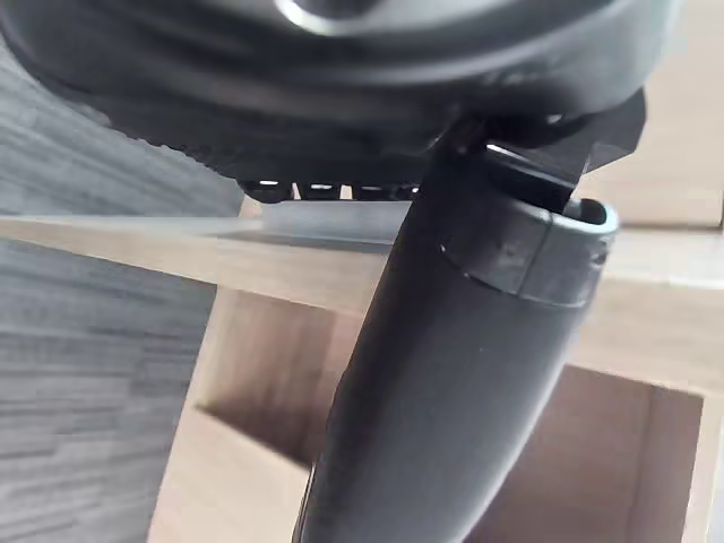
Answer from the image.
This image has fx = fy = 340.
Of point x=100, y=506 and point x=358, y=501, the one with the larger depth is point x=100, y=506.
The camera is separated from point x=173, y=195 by 0.69 m.
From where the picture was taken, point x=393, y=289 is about 0.05 m away.
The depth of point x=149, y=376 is 0.70 m.
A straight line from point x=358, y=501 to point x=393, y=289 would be 0.04 m long.
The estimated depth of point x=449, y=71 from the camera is 0.04 m.
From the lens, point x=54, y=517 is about 0.61 m away.
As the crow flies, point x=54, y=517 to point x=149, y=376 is 0.29 m.
